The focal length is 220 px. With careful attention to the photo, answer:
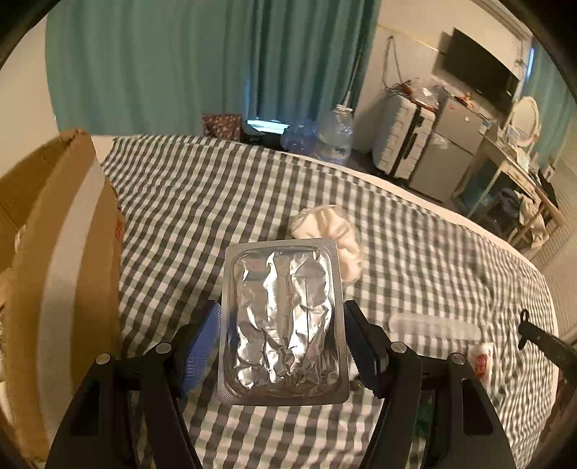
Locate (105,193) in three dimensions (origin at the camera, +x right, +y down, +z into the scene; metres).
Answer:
(-0.183, -0.056, 0.176)

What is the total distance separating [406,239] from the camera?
0.873ft

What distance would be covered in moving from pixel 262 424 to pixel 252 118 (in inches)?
81.40

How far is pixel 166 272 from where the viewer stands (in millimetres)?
213

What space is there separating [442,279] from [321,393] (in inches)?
9.62

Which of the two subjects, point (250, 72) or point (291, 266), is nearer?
point (291, 266)

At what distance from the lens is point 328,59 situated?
1207 millimetres

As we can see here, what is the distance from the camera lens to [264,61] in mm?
1319

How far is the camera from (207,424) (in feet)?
0.433

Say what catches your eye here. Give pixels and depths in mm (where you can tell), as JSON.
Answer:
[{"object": "pale flat strip", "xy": [432, 327], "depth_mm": 195}, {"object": "cardboard box", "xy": [53, 274]}, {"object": "foil blister pack", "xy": [283, 320], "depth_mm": 104}, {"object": "checked cloth", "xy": [202, 202], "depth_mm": 264}, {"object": "crumpled white tissue", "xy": [335, 224], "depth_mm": 214}, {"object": "small red-and-white packet", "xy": [481, 357]}]

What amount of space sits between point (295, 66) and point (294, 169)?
1683 millimetres

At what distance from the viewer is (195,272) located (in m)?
0.216

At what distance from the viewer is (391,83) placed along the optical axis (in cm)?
116.7

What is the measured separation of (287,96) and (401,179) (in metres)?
1.128

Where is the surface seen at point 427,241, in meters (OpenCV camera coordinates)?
(0.209, -0.007, 0.264)

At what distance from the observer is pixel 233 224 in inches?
9.80

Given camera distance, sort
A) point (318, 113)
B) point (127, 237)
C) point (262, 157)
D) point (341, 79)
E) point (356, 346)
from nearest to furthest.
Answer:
1. point (356, 346)
2. point (127, 237)
3. point (262, 157)
4. point (341, 79)
5. point (318, 113)

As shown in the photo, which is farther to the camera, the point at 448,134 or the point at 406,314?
the point at 448,134
